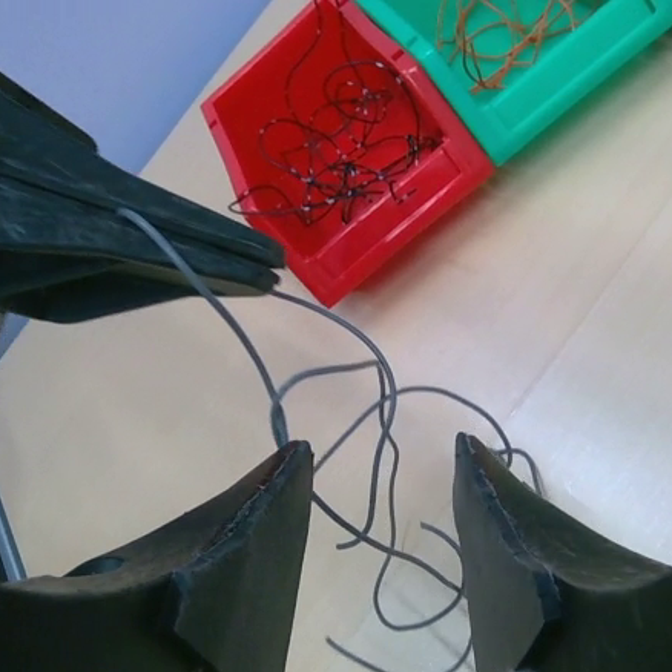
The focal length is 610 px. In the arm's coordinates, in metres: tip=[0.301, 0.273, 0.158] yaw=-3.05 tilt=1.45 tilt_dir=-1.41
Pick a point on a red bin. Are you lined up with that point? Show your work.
Red bin: at (344, 137)
Spot straight below the gripper: (555, 568)
Offset right in the picture ≈ -0.098 m
Offset up in the picture ≈ 0.303 m
Picture right, in the arm's axes = (cos(yaw), sin(yaw)) = (cos(-3.05), sin(-3.05)) = (-0.996, -0.091)
Picture up, in the arm's axes = (-sin(yaw), cos(yaw)) = (0.091, -0.996)
Move = offset right × picture right + offset up × picture up = -0.098 × (-0.996, -0.091) + 0.303 × (0.091, -0.996) = (0.125, -0.293) m
Goal = tip + move = (0.301, 0.273) + (0.125, -0.293) = (0.426, -0.020) m
Length of the move = √(0.125² + (-0.293)²) = 0.319 m
Lined up (within 0.02 m)? 0.319 ≥ 0.02, so no
